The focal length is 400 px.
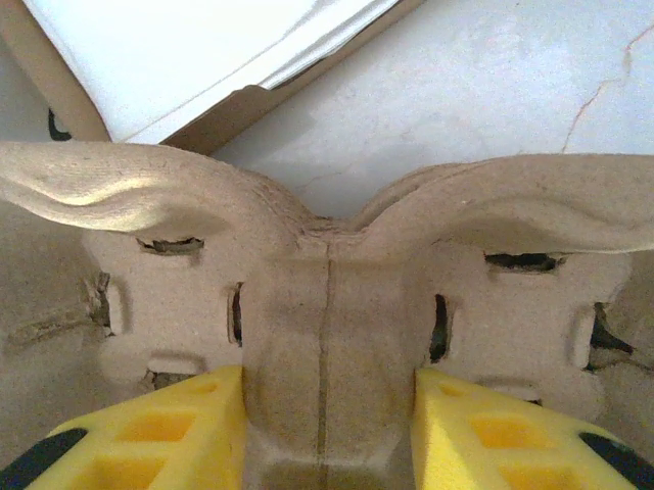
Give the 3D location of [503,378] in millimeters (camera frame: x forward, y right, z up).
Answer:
(106, 47, -35)

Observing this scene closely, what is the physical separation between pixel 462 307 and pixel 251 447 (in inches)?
2.41

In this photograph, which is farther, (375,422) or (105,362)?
(105,362)

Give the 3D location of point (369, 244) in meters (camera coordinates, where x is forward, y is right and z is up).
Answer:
(0.081, 0.009, 0.000)

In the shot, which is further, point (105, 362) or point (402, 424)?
point (105, 362)

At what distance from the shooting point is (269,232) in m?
0.081

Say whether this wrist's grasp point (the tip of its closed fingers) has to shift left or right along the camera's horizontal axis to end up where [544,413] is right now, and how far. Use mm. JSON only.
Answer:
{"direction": "right", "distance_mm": 37}

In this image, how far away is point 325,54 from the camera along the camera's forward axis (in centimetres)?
14.4

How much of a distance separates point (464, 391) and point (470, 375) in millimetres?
30

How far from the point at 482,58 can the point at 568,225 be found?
11.0 centimetres

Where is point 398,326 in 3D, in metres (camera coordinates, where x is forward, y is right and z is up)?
(0.086, 0.016, -0.017)

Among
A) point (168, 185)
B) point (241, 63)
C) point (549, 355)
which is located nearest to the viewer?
point (168, 185)

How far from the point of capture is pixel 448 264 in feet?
0.325

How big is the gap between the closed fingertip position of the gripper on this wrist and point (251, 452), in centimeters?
2.4

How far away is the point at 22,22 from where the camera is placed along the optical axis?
0.468ft

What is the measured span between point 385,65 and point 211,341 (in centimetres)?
12.9

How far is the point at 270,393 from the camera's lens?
0.088 metres

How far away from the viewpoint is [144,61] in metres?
0.142

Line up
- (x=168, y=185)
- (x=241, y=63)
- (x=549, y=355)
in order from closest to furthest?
(x=168, y=185)
(x=549, y=355)
(x=241, y=63)

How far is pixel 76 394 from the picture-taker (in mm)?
112

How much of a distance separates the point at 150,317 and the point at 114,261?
0.062ft

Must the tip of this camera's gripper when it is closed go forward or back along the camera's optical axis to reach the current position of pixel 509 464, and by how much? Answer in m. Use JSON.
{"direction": "back", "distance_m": 0.037}

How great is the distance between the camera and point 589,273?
9.7 centimetres

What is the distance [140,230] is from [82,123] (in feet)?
0.249

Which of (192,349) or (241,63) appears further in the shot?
(241,63)

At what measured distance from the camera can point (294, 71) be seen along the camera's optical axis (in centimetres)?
14.3

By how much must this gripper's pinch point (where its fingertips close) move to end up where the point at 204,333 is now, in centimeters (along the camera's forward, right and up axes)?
(1.5, -3.4, 1.0)
